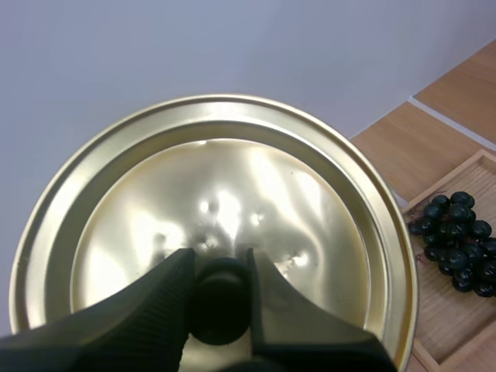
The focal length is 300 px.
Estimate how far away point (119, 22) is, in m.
0.224
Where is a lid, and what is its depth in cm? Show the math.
Location: (225, 174)
Endpoints: (37, 204), (408, 240)
Size in pixels = sqrt((408 - 37)^2 + (240 - 204)^2) = 373 px
Actual size: about 16.4 cm
Depth = focal length * actual size / size in pixels = 300 * 16.4 / 373 = 13.2 cm
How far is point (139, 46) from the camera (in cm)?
24.3
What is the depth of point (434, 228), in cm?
36.6
